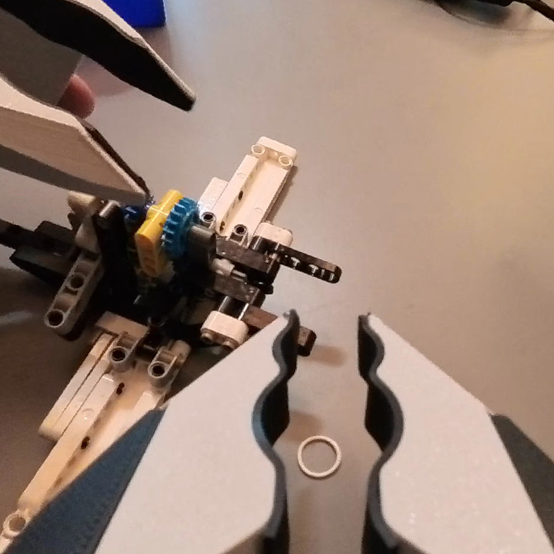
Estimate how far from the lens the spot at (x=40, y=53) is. 193 millimetres
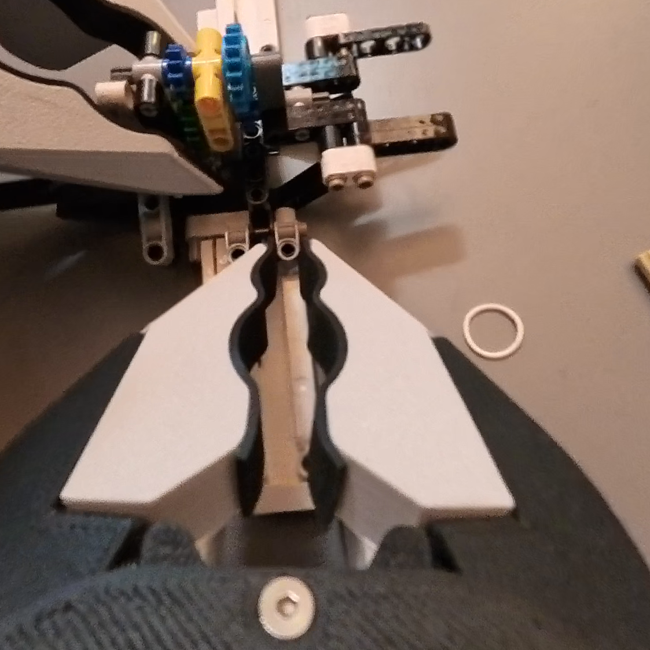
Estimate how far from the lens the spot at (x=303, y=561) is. 142 millimetres
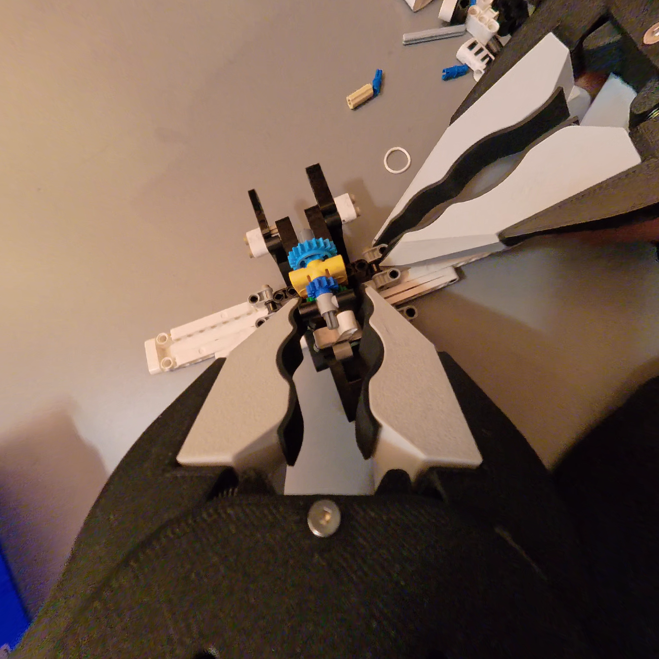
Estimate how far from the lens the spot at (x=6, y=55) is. 205 millimetres
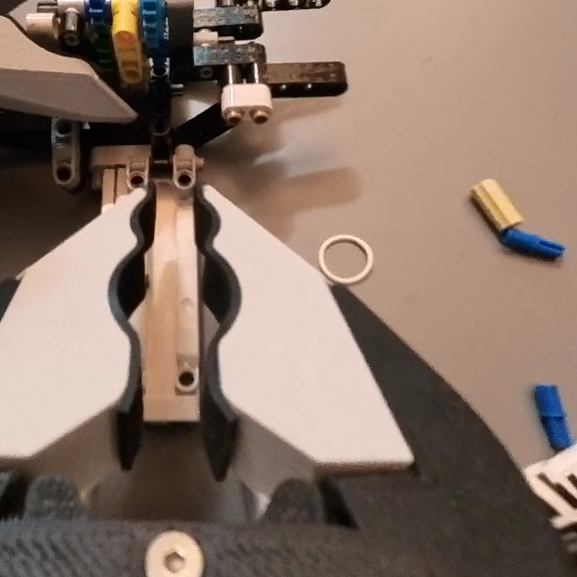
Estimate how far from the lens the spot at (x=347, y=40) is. 192 millimetres
